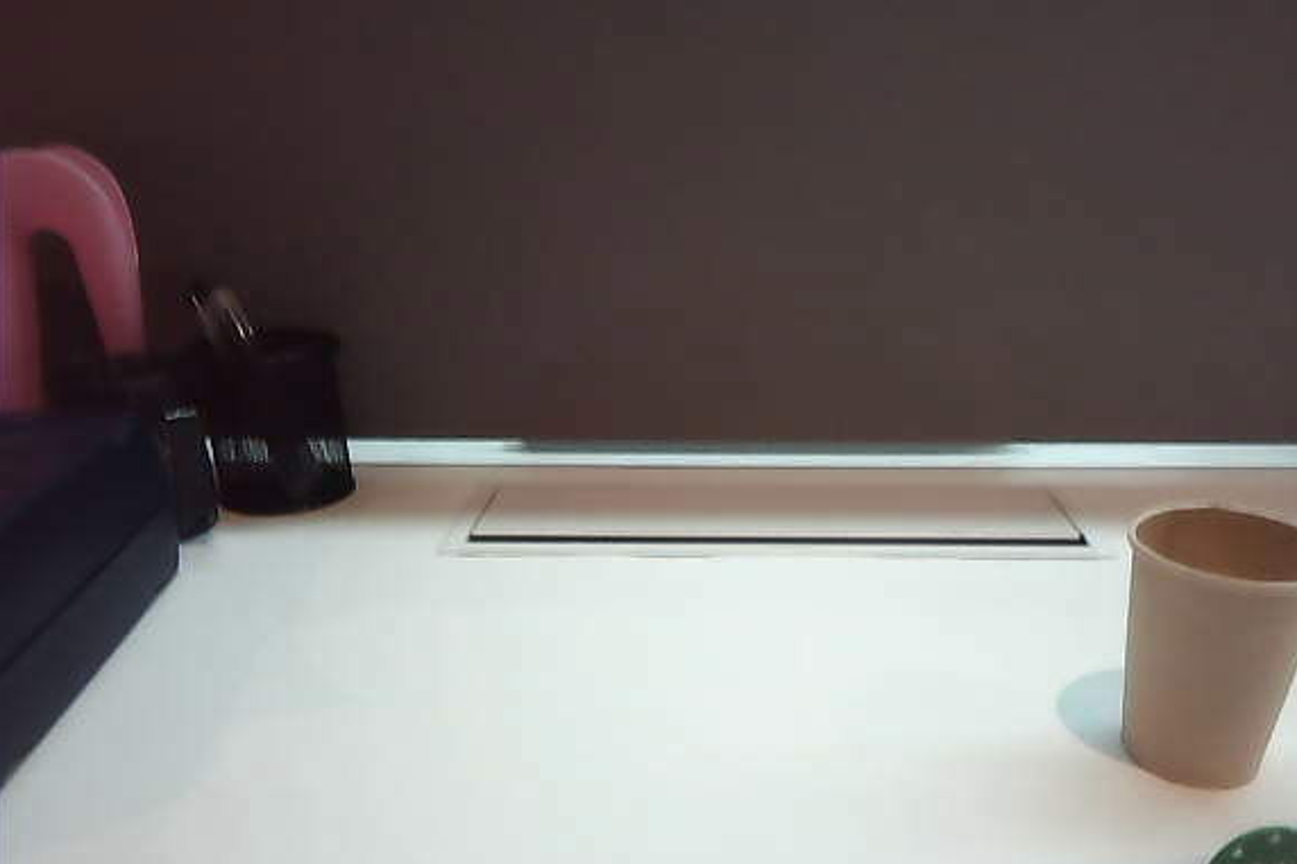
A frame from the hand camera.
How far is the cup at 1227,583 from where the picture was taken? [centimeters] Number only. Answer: 34.9
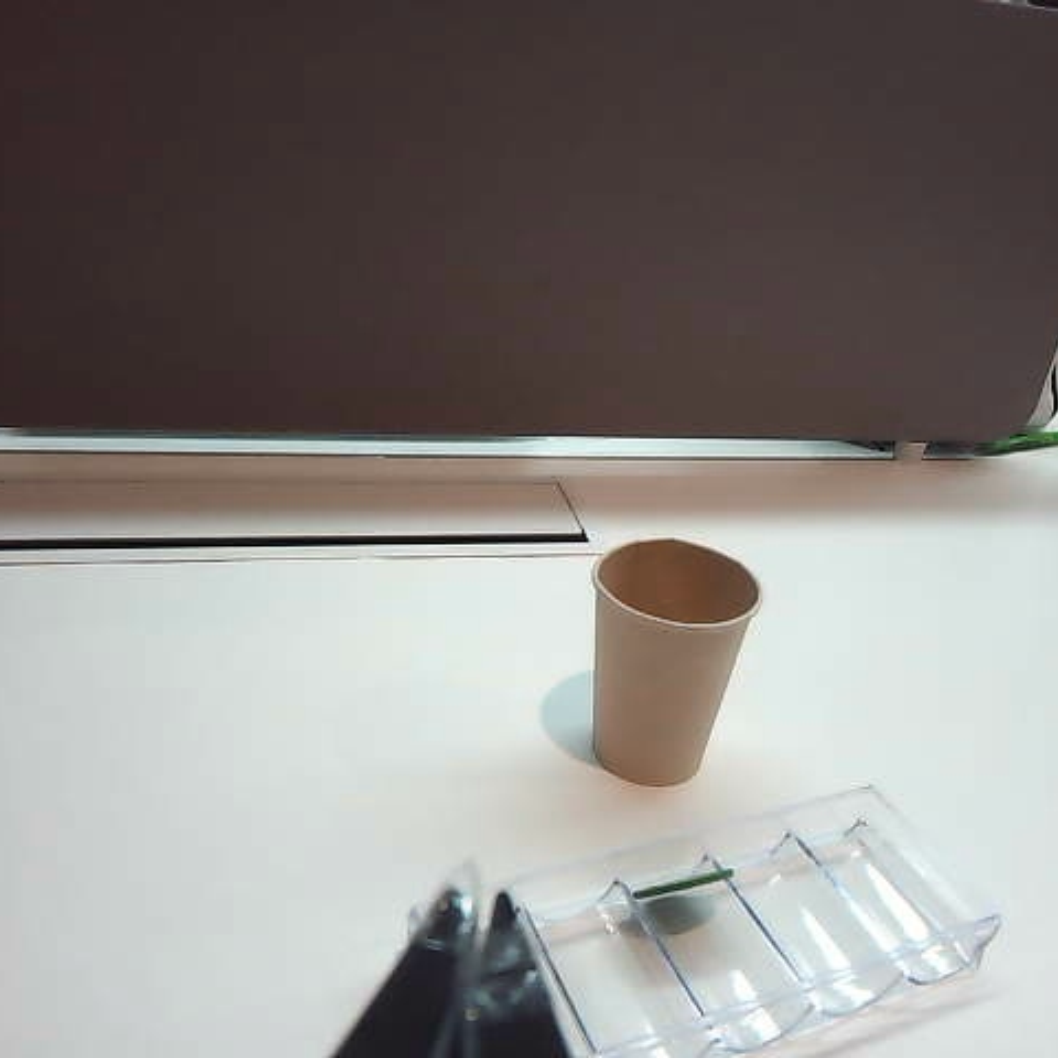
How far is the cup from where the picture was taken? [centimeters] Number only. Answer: 40.8
